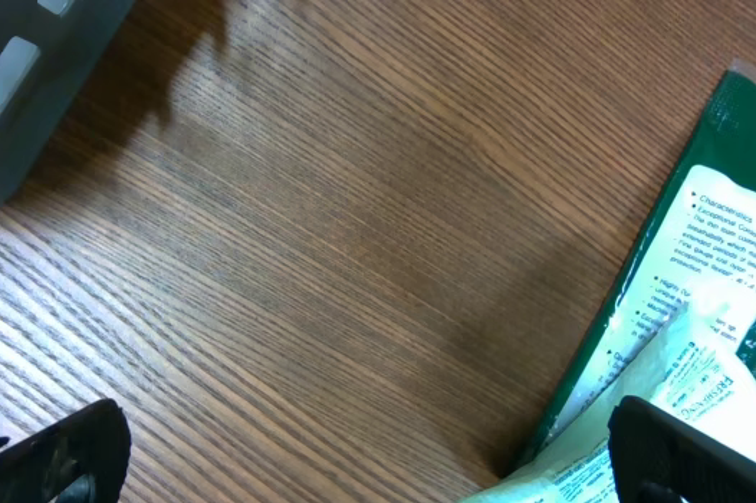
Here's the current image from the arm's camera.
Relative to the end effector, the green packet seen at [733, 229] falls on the right.
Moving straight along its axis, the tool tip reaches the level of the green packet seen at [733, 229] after 3.6 in.
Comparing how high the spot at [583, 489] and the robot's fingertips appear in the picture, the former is lower.
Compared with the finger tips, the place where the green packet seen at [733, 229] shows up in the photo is higher.
